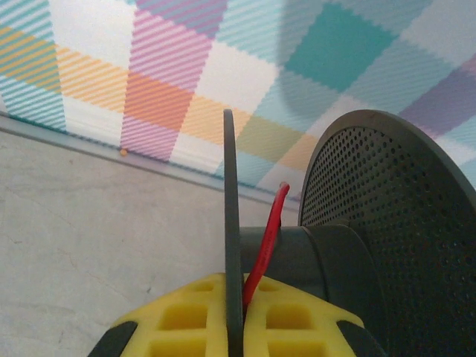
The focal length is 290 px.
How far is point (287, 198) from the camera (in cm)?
60.5
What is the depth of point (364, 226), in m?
0.13
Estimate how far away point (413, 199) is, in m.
0.10
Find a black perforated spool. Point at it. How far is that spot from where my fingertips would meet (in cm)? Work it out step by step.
Where the fingertips would meet: pixel (236, 290), depth ≈ 9.3 cm
Black perforated spool: pixel (379, 175), depth ≈ 12.0 cm
Ahead = object depth - fingertip depth = 12.0 - 9.3 = 2.7 cm
Right of the fingertips ≈ 6.0 cm
Down from the fingertips ≈ -3.7 cm
Total distance = √(ahead² + right² + down²) = √(2.7² + 6.0² + (-3.7)²) = 7.5 cm
